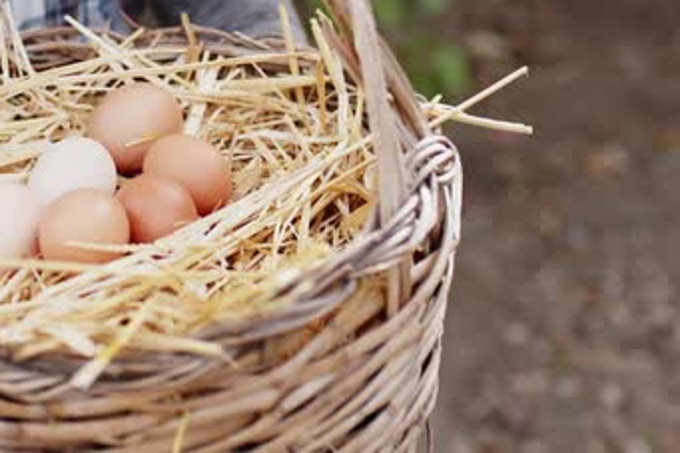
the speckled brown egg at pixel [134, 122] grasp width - 49mm
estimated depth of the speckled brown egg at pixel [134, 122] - 1170mm
